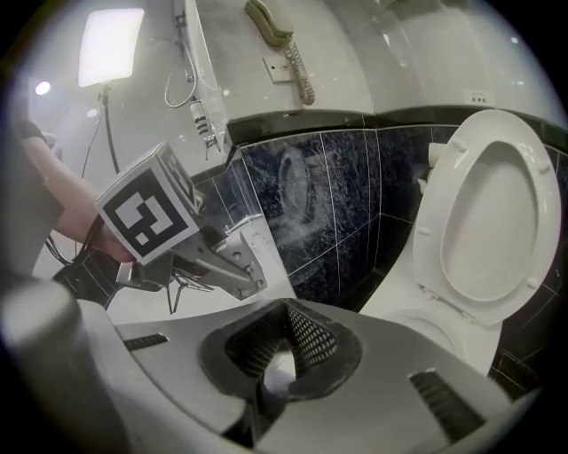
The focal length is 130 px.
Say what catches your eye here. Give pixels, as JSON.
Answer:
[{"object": "raised lid", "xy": [493, 223]}]

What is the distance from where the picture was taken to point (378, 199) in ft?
1.84

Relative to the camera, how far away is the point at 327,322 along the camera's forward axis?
0.215 feet

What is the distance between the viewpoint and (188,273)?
0.412 ft

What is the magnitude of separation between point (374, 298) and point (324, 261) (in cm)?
22.7

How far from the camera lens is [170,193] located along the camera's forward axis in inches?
2.90

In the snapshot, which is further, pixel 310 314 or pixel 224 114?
pixel 224 114

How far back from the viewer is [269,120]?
259mm

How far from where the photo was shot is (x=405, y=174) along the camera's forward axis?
0.41m

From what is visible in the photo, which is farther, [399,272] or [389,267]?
[389,267]

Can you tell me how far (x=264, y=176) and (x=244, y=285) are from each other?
0.786 ft

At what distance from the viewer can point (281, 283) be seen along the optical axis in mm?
472

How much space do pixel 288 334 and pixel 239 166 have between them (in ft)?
1.06

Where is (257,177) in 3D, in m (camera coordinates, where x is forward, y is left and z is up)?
(0.297, 0.063, 0.120)

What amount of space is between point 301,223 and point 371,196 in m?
0.38

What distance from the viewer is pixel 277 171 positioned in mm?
312

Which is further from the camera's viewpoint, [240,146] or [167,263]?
[240,146]

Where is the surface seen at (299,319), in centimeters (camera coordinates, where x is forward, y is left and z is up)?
(8.0, -1.0, -6.1)
